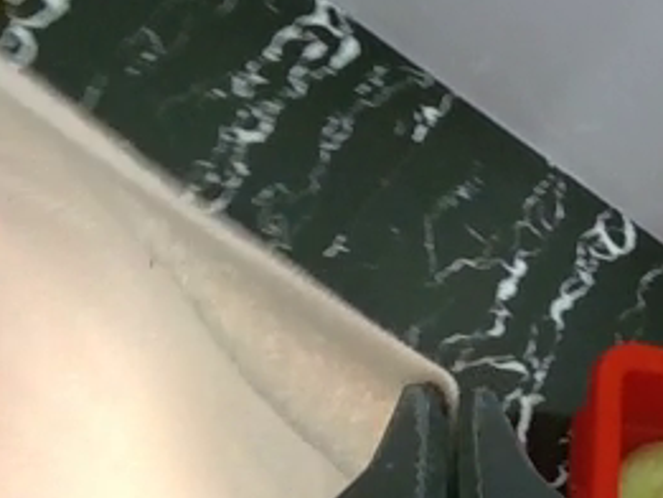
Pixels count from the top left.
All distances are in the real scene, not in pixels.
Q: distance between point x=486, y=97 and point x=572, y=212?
Just about 8.7cm.
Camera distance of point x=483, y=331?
I'd estimate 55.8cm.
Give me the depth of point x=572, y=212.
Somewhere near 59.8cm.
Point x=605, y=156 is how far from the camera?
Its depth is about 57.7cm.
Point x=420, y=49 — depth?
That's 60.9cm.
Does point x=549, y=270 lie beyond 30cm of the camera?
Yep.
